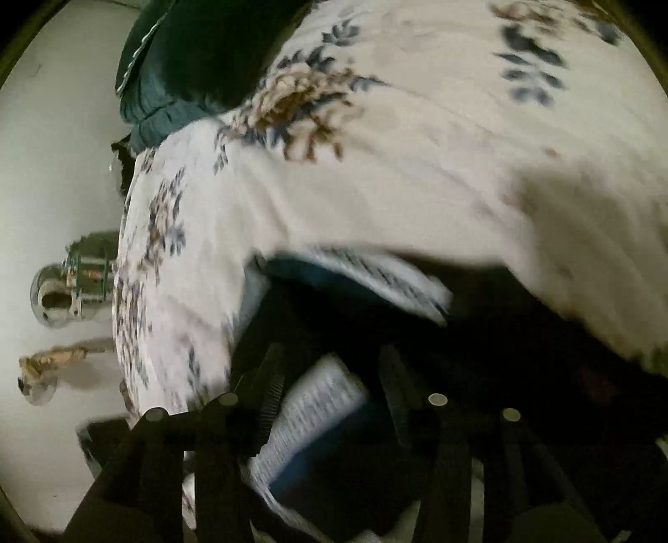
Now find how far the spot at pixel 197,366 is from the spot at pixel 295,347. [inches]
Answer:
Approximately 8.4 inches
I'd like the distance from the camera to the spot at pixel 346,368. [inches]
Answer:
Approximately 5.3 inches
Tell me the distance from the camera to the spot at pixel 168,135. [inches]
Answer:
Approximately 16.9 inches
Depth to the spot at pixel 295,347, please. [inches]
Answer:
Approximately 6.3 inches
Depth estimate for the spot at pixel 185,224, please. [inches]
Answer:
Approximately 12.5 inches
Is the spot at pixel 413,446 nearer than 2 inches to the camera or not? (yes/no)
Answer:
No
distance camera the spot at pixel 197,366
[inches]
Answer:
Approximately 11.6 inches
